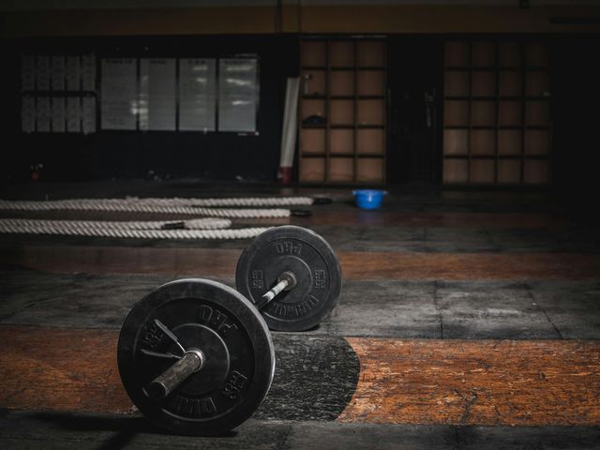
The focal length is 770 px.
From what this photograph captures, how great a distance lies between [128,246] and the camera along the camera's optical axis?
4910mm

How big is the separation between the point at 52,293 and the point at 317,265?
4.52ft

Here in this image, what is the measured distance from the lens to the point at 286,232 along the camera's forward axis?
2.71 meters

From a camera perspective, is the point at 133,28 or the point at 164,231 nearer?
the point at 164,231

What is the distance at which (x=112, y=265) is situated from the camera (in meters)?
4.18

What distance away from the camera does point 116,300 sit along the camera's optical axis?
130 inches

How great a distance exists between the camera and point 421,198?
8094 millimetres

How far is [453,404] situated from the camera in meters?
2.09

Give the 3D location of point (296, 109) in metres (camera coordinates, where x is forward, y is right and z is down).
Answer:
(9.84, -0.04, -1.47)

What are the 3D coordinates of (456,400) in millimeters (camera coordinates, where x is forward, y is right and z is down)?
(2113, 426, 480)

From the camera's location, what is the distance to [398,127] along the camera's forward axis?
10.3 metres

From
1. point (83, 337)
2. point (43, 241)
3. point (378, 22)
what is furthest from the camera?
point (378, 22)

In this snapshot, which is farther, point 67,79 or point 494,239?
point 67,79

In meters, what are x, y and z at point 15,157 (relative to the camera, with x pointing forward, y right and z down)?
(10.44, -3.84, -0.90)

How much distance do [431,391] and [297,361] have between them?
46 cm

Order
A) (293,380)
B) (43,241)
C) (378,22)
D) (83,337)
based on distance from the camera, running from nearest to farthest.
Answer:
(293,380) < (83,337) < (43,241) < (378,22)

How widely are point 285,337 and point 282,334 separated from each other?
5 cm

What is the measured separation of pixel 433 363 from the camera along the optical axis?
8.06 ft

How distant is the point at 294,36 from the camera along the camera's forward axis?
31.8ft

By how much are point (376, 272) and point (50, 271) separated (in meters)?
1.69

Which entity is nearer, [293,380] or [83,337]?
[293,380]

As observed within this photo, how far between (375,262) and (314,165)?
5.82 metres

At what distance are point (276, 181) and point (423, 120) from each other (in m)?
2.14
